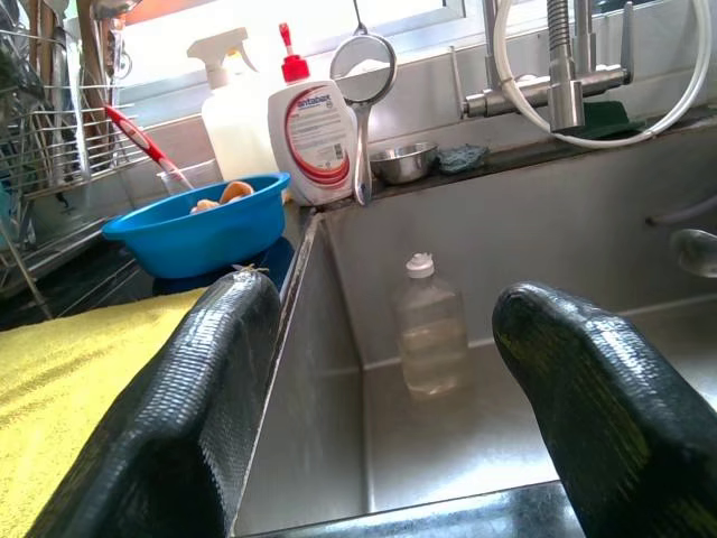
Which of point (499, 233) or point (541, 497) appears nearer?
point (541, 497)

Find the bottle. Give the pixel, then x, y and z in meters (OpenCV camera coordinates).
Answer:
(430,330), at (0.075, 0.072, 0.495)

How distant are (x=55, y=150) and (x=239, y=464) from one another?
421 millimetres

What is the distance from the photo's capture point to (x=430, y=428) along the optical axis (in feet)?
1.568

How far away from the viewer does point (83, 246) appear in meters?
0.479

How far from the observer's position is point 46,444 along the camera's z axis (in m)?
0.186

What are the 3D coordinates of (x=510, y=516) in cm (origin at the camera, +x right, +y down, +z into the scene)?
(2.9, 5.0, 8.8)

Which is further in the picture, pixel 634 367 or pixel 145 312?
pixel 145 312

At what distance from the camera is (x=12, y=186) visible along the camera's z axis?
0.394 meters

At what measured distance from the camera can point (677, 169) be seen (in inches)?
19.97

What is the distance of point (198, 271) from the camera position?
35.9cm

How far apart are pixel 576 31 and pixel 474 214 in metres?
0.216

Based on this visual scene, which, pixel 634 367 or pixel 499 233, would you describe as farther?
pixel 499 233

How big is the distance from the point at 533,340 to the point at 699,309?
0.592m

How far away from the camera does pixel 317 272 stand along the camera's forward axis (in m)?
0.406

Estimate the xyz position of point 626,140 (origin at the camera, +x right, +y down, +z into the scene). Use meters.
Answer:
(0.282, -0.133, 0.477)

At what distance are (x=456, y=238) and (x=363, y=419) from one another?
9.23 inches

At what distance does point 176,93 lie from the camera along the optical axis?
59.8cm
